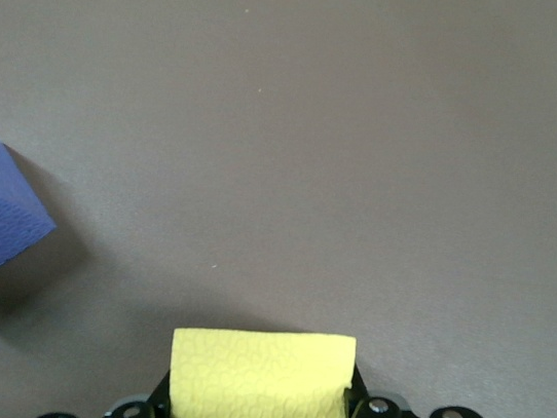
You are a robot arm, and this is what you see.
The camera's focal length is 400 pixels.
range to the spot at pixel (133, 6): 25.0 cm
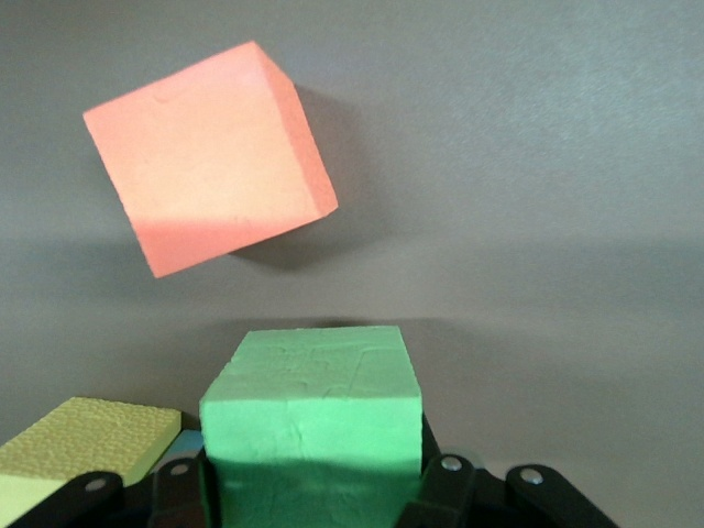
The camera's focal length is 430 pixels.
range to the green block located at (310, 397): 10.6 cm
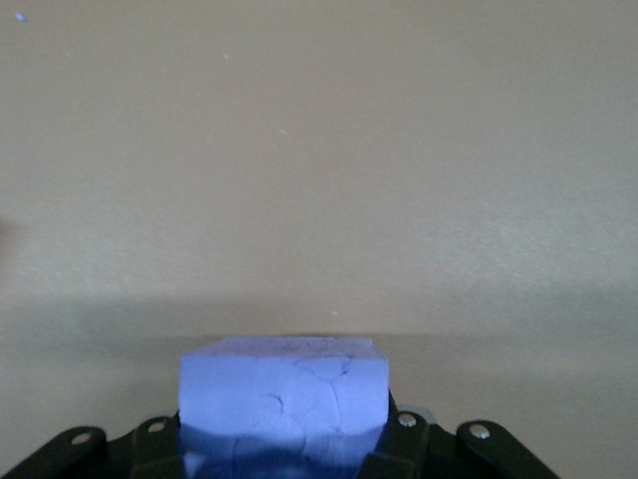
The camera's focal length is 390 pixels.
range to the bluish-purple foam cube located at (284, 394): 10.6 cm
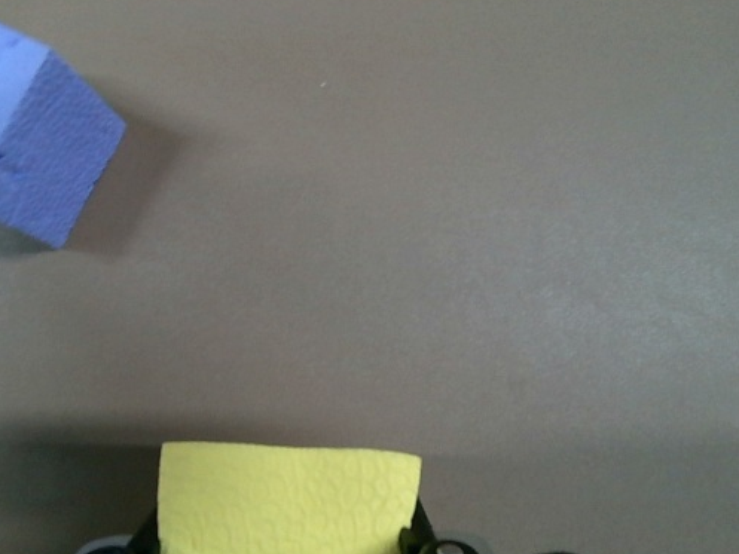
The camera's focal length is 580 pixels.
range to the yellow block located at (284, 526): 12.2 cm
